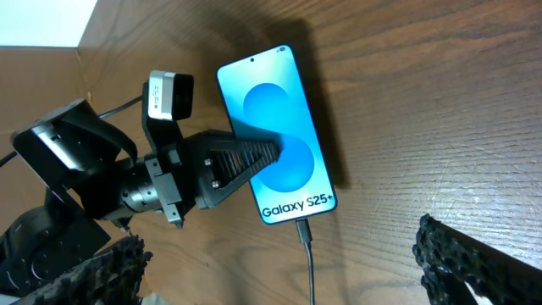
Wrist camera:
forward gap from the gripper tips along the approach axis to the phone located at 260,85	17.2 centimetres.
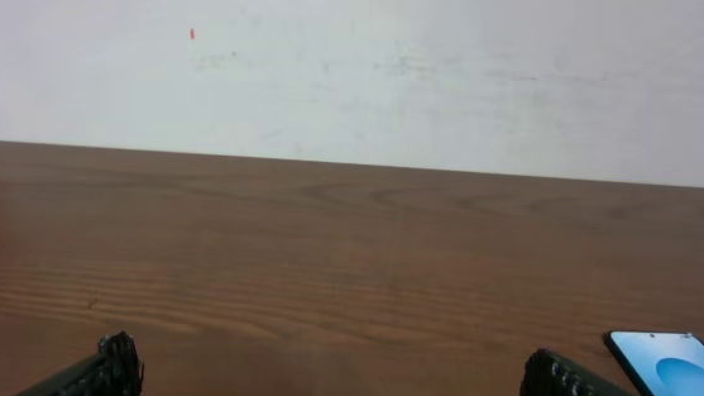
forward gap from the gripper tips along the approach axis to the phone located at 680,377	15.0 centimetres.
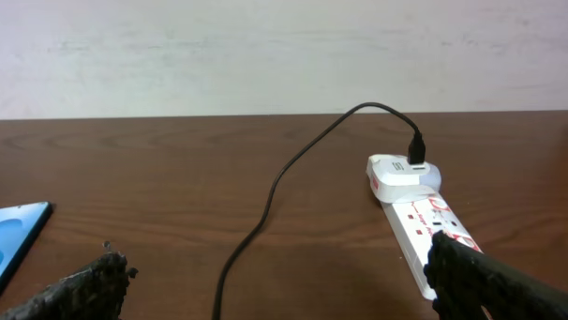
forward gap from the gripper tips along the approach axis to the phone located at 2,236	19.5 centimetres.
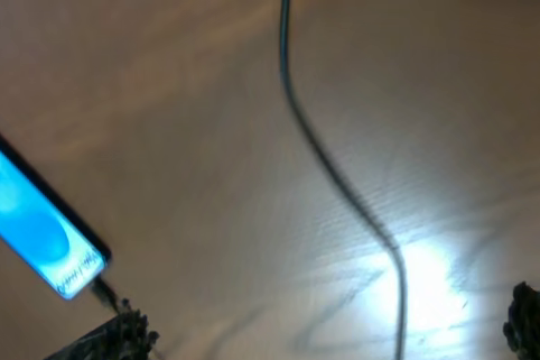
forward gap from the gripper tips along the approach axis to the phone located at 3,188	20.9 centimetres.
